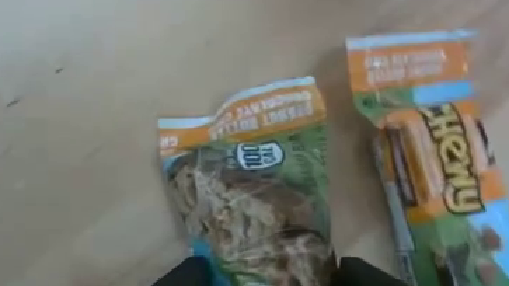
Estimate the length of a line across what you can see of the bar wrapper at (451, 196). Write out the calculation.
Actual size: about 3.2 cm
Opposite edges: (390, 212), (501, 183)
Size in pixels = sqrt((501 - 390)^2 + (212 - 183)^2) = 115 px
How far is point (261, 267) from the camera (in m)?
0.099
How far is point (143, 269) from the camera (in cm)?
10.8
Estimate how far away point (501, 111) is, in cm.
15.1
